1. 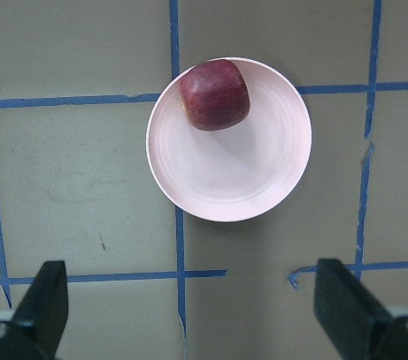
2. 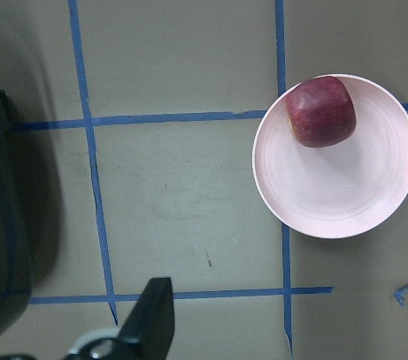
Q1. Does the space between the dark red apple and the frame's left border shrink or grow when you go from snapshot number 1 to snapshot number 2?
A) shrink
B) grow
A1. B

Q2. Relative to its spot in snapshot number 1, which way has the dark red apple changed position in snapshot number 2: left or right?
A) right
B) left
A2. A

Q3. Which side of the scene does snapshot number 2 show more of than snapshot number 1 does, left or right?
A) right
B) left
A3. B

